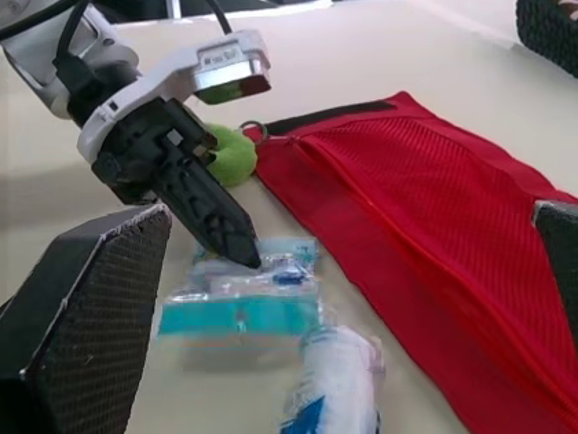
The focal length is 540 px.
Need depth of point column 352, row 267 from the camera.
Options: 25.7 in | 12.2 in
12.2 in
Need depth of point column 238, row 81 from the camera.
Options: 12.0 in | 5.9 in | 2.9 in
12.0 in
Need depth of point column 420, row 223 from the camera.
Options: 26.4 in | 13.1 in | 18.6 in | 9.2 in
13.1 in
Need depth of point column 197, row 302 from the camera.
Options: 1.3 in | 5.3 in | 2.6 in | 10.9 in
10.9 in
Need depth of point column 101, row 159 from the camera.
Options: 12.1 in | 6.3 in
12.1 in
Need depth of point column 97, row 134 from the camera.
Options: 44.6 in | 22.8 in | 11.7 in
11.7 in
